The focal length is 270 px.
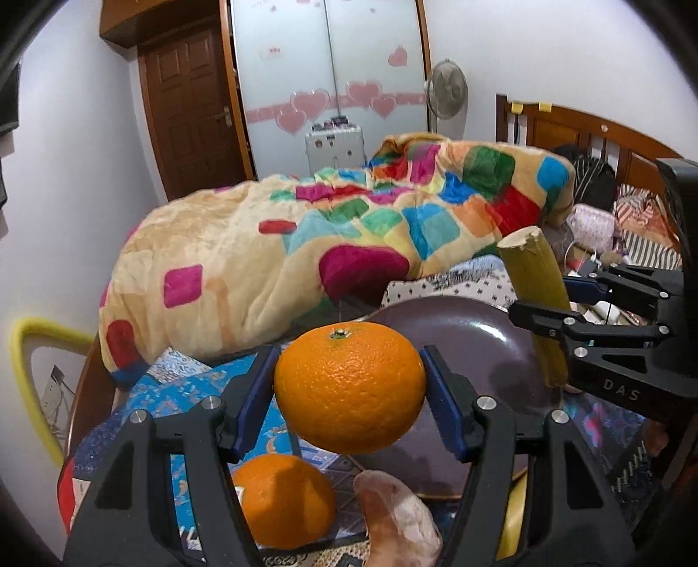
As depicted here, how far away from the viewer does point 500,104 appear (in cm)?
115.4

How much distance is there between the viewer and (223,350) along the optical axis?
1.277ft

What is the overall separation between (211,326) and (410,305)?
1.043 ft

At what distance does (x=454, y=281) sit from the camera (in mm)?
331

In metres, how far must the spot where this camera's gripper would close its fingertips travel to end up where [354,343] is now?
0.037

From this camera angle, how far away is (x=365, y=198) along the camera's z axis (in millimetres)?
660

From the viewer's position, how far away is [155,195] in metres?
1.989

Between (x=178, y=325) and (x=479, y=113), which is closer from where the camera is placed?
(x=178, y=325)

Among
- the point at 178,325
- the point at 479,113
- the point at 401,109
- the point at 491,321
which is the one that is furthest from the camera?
the point at 401,109

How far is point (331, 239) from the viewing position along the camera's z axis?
0.431 metres

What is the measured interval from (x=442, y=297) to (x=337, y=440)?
0.689 ft

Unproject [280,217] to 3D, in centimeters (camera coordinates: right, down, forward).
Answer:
(-16.5, -15.1, 61.5)

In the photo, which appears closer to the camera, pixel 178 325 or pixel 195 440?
pixel 195 440

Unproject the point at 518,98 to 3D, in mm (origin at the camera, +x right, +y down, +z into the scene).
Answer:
(971, -1051, 1038)

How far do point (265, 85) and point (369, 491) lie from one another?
2.069 meters

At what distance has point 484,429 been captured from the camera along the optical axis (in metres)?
0.064

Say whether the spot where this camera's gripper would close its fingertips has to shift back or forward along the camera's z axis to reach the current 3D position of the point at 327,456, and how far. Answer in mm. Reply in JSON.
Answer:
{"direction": "forward", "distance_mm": 36}

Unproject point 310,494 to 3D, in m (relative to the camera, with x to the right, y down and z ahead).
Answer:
(-0.021, 0.116, 0.111)

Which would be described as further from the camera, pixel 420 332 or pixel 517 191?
pixel 517 191

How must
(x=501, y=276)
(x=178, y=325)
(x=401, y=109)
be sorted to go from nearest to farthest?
(x=501, y=276)
(x=178, y=325)
(x=401, y=109)

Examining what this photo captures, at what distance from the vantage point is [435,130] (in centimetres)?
172.0

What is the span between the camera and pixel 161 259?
464mm

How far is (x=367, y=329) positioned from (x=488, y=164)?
2.199 ft

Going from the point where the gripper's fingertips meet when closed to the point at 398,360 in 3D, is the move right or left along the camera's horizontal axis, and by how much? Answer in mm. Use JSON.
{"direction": "right", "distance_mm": 18}

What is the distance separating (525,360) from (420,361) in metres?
0.157

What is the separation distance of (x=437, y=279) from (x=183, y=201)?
742 millimetres

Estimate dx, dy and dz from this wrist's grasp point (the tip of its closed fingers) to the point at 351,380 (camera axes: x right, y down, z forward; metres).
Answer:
(0.001, -0.002, -0.046)
